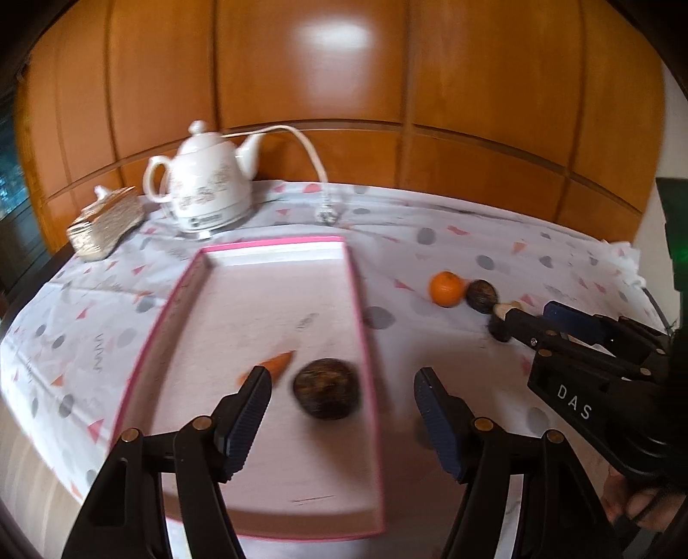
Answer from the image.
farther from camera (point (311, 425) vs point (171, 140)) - point (171, 140)
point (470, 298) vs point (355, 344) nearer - point (355, 344)
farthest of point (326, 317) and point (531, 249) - point (531, 249)
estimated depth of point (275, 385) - 19.4 centimeters
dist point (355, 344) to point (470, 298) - 14.4 centimeters
